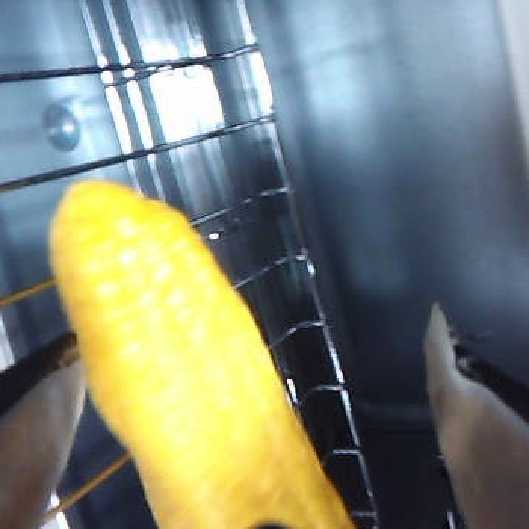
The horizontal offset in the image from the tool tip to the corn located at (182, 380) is 0.015 m left.
